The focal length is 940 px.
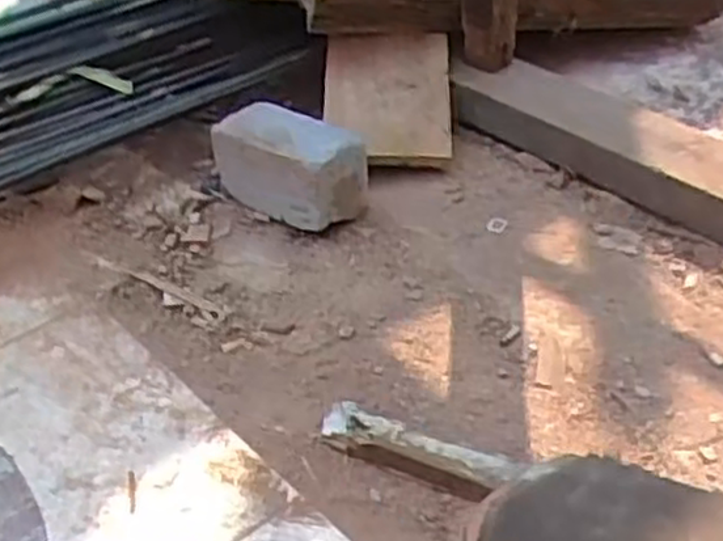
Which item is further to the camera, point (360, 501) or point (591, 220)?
point (591, 220)

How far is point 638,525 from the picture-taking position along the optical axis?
43.7 cm

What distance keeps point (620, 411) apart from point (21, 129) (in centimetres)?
78.4

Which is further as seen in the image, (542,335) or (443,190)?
(443,190)

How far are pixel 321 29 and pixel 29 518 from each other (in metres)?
0.690

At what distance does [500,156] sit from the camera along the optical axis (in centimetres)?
121.7

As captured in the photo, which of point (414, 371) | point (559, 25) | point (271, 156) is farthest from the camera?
point (559, 25)

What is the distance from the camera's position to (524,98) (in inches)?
47.68

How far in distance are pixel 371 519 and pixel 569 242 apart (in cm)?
44.7

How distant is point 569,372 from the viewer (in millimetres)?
952

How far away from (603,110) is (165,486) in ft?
2.421

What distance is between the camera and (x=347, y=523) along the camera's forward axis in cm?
81.3

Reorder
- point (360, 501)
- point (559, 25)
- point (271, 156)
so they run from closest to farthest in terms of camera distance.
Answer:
point (360, 501) → point (271, 156) → point (559, 25)

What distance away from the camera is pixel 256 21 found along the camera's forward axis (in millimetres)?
1181

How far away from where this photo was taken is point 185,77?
3.978 ft

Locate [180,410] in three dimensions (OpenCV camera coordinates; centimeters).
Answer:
(-17.8, 13.7, 91.2)

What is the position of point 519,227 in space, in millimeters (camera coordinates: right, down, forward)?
(191, -52, 1137)

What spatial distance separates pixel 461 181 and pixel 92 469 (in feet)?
1.898

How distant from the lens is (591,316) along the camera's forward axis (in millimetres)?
1019

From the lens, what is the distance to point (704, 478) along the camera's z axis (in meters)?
0.850

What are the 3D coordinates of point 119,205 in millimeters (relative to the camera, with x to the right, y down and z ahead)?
(-299, -81, 1153)

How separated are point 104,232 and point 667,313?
0.653m

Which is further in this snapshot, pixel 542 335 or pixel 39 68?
pixel 39 68
